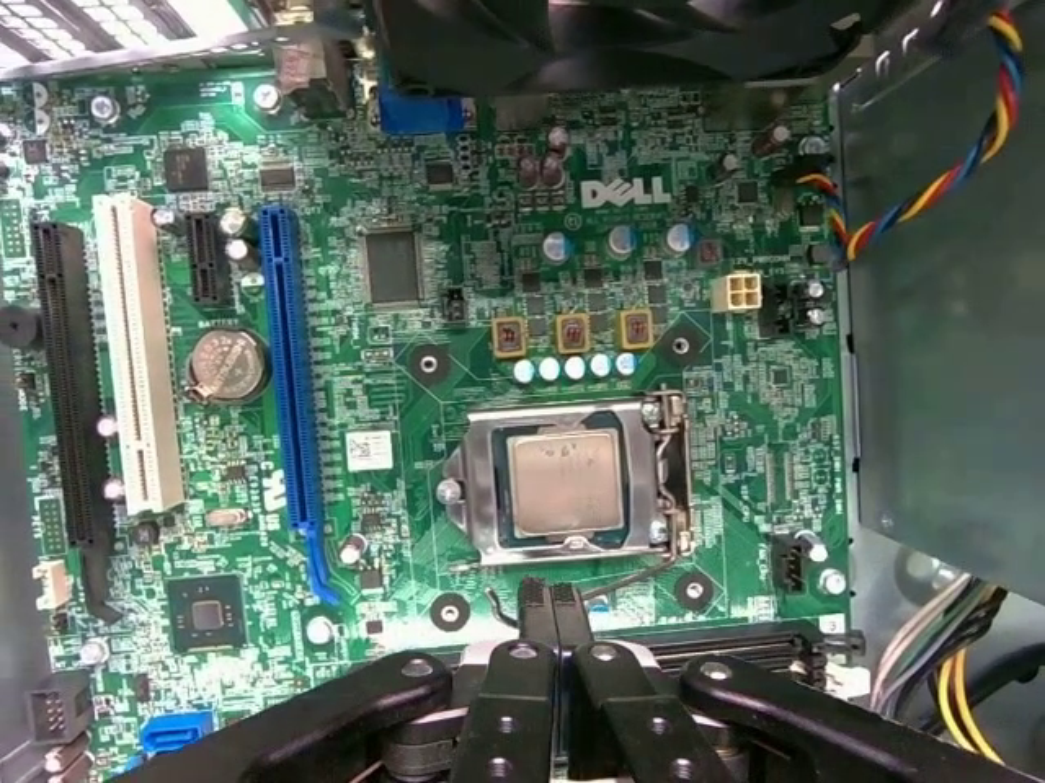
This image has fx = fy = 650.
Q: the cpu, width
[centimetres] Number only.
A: 3.2
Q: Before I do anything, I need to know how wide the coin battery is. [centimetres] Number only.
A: 2.3
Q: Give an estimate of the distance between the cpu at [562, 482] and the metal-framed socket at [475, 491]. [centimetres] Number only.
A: 2.6
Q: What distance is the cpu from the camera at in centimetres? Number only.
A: 18.8
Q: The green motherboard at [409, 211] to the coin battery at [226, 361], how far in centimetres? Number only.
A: 6.7
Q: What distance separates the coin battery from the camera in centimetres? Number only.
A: 18.2
